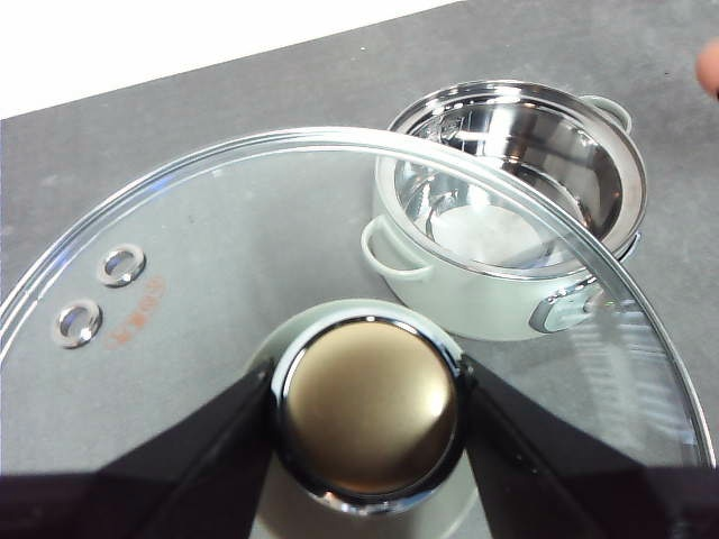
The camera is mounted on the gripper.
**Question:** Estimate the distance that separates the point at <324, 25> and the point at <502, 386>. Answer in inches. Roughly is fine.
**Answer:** 31 inches

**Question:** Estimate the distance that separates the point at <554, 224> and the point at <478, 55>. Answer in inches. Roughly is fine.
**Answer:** 26 inches

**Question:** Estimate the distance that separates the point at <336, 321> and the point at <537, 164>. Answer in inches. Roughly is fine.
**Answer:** 19 inches

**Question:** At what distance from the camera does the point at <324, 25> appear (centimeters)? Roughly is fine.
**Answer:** 79 centimeters

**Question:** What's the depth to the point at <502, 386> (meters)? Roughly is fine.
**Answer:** 0.11 meters

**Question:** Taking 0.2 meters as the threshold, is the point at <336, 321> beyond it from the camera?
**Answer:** nope

